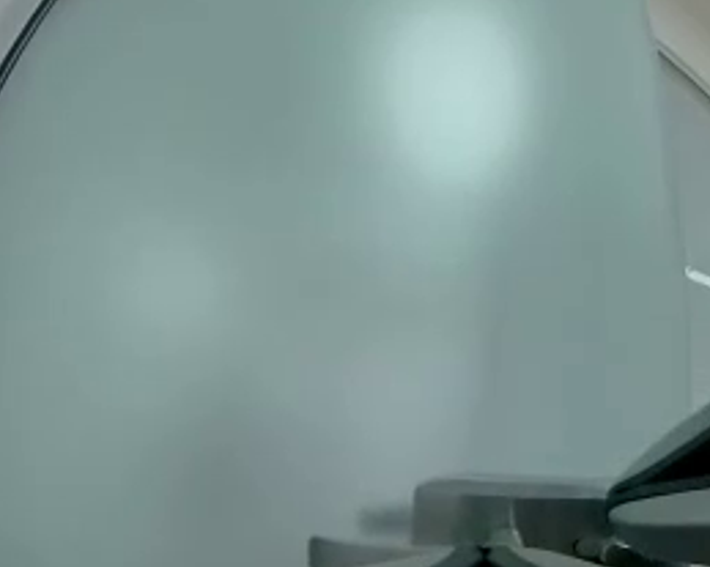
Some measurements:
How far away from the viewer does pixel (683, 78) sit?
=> 109.6 cm
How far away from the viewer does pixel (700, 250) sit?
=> 89.6 cm
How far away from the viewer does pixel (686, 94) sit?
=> 107.4 cm
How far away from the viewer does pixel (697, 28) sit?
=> 123.8 cm
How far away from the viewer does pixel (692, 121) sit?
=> 104.2 cm
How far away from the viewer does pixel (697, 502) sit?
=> 9.6 cm
